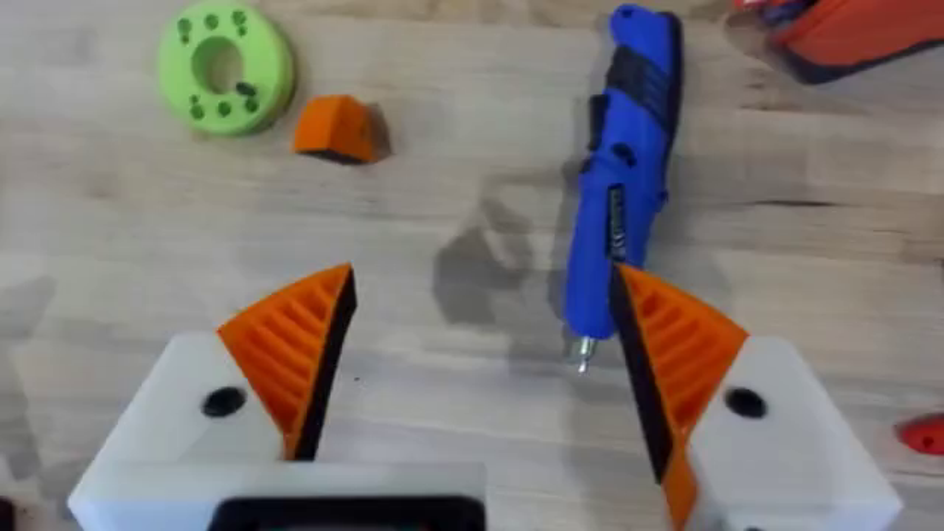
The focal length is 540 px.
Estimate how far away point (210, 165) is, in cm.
38.3
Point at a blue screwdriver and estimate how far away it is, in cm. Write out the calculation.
Pixel: (634, 111)
Edge pixels: (580, 184), (666, 196)
Span in pixels = √((666 - 580)² + (196 - 184)²) = 87 px
Real span ≈ 5.3 cm
Distance = focal length · real span / span in pixels = 540 · 5.3 / 87 = 32.9 cm
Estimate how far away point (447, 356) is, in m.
0.381
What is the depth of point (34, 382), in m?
0.412
